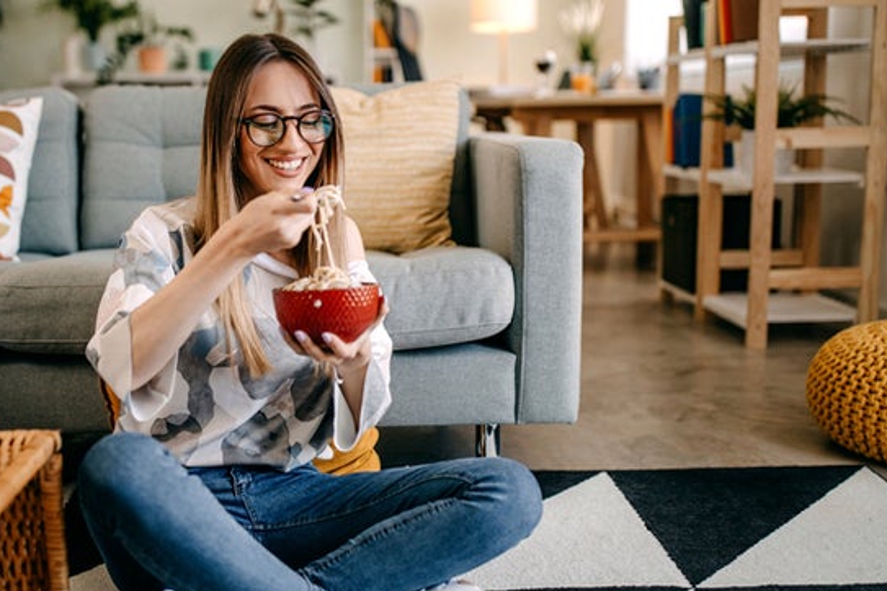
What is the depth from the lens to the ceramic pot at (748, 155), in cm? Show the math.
Edges: (734, 153), (795, 153)
Real size across the view ≈ 20.1 cm
Size in pixels = 795 - 734 = 61 px
Focal length ≈ 1000 px
Depth = focal length · real size / size in pixels = 1000 · 20.1 / 61 = 329.5 cm
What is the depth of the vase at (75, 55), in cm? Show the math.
Edges: (75, 33), (75, 77)
Real size across the view ≈ 27.9 cm
Size in pixels = 77 - 33 = 44 px
Depth = focal length · real size / size in pixels = 1000 · 27.9 / 44 = 634.1 cm
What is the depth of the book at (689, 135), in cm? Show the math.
Edges: (688, 92), (687, 167)
Real size across the view ≈ 29.3 cm
Size in pixels = √((688 - 687)² + (167 - 92)²) = 75 px
Depth = focal length · real size / size in pixels = 1000 · 29.3 / 75 = 390.7 cm
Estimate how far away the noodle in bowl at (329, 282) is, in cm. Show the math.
Edges: (325, 186), (325, 351)
Real size across the view ≈ 18.5 cm
Size in pixels = 351 - 186 = 165 px
Depth = focal length · real size / size in pixels = 1000 · 18.5 / 165 = 112.1 cm
